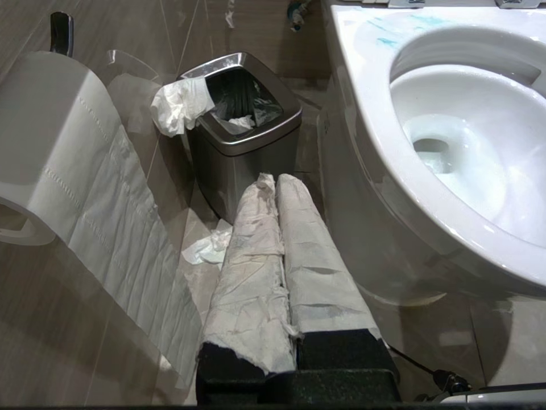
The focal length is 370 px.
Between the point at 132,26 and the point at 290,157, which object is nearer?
the point at 132,26

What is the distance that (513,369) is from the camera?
762 mm

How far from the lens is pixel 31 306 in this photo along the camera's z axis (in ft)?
1.024

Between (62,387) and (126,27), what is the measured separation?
45.5 cm

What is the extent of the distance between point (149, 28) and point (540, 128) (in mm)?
636

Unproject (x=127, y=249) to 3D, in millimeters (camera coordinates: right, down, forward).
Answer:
(-122, 37, 298)

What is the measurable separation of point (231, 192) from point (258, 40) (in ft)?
1.868

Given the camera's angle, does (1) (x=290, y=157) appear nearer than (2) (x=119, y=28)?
No

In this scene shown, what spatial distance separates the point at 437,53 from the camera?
63.5 cm

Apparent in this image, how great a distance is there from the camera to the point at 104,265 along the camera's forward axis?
25.3cm

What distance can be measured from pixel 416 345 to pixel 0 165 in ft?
2.608

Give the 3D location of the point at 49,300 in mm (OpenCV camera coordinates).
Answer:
(-217, 93, 339)

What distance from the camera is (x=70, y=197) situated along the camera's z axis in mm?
203

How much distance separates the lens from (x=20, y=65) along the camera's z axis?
21.4 centimetres

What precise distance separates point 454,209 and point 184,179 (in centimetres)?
60.6

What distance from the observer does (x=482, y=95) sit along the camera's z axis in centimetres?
66.5

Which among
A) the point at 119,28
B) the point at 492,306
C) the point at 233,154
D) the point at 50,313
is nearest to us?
the point at 50,313

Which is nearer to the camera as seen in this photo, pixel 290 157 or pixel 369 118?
pixel 369 118

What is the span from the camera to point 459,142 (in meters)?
0.705

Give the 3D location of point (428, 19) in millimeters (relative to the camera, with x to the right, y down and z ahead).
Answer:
(243, -293, 611)

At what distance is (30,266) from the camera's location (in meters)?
0.308

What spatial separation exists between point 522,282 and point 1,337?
1.547 feet

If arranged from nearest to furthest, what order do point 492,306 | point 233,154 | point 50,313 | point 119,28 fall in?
point 50,313 → point 119,28 → point 233,154 → point 492,306
